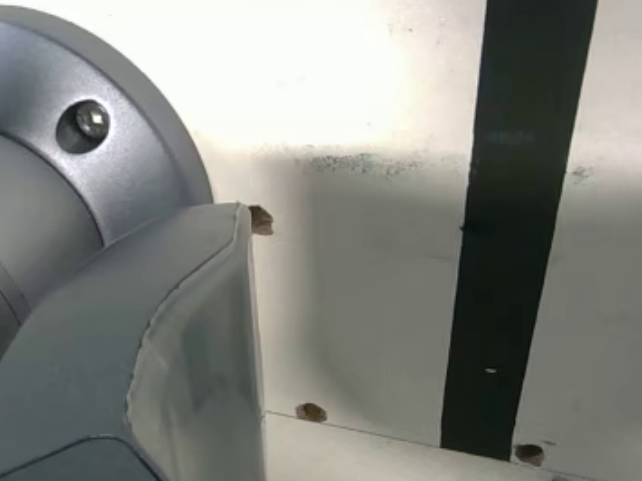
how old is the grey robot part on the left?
can't tell from the photo
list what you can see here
grey robot part, recessed bolt, pale surface, black stripe, brown chipped spots
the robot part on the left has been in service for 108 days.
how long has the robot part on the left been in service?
it has been in service for 108 days.
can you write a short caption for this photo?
a grey robot part hovers over a pale, worn surface with a dark stripe running across it.
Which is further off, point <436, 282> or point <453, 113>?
Point <436, 282>.
